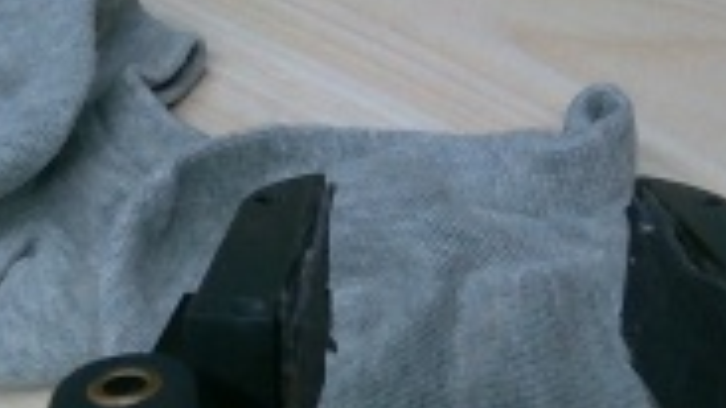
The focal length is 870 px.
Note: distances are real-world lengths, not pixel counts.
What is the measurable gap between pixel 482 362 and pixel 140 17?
4.83 inches

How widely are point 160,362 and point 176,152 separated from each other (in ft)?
0.367

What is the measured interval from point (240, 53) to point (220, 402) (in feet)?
0.485

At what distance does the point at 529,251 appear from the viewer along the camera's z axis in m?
0.139

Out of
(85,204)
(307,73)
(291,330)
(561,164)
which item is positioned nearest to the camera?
(291,330)

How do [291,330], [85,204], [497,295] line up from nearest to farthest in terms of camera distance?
[291,330]
[497,295]
[85,204]

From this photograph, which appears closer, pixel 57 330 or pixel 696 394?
pixel 696 394

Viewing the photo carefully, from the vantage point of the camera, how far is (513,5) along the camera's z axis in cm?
20.9

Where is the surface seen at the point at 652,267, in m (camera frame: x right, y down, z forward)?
(0.030, 0.007, 0.088)

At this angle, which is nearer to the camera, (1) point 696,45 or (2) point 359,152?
(2) point 359,152

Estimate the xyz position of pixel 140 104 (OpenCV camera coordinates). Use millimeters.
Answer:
(-47, -21, 184)

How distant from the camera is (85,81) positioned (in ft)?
0.562

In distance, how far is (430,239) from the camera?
0.454ft

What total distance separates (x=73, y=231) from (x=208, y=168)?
0.107ft

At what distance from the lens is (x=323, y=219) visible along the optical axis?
3.70 inches

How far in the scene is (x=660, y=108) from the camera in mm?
185

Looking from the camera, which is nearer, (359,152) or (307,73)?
(359,152)

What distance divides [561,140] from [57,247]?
0.100 m

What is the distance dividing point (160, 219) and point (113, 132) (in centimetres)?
3.2

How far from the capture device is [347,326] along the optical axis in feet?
0.413

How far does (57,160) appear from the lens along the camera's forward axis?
7.08 inches

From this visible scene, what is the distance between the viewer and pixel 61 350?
163 mm

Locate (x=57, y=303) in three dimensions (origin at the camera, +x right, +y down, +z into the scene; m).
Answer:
(-0.058, 0.019, 0.167)
